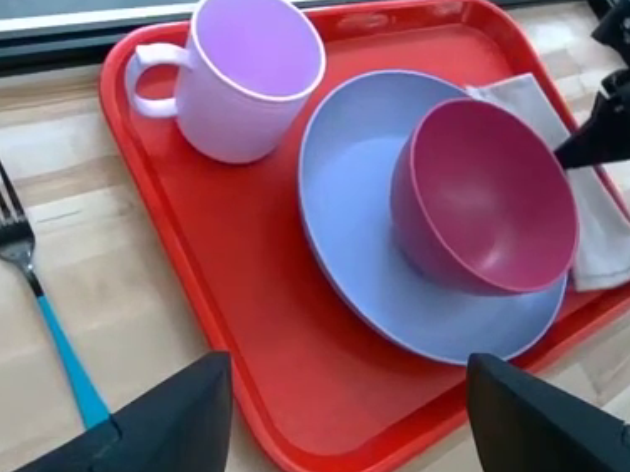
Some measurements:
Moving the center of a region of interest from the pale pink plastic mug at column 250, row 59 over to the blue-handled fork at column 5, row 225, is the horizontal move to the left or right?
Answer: left
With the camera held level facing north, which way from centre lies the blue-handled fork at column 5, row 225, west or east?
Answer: west
